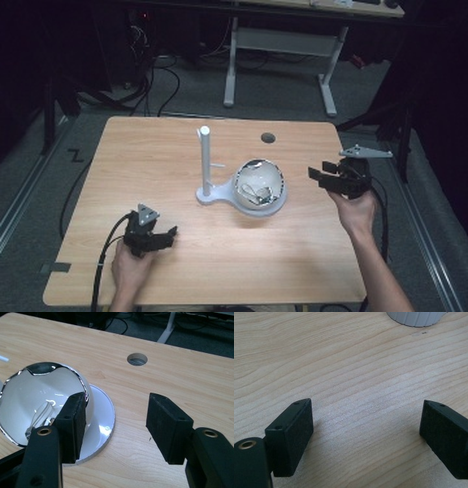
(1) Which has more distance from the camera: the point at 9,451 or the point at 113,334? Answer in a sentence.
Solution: In terms of distance to the camera, between the point at 113,334 and the point at 9,451 the larger belongs to the point at 113,334.
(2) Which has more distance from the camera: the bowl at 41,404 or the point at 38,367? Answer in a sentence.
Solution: In terms of distance to the camera, between the point at 38,367 and the bowl at 41,404 the larger belongs to the bowl at 41,404.
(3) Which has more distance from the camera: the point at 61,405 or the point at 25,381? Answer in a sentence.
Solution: In terms of distance to the camera, between the point at 25,381 and the point at 61,405 the larger belongs to the point at 61,405.
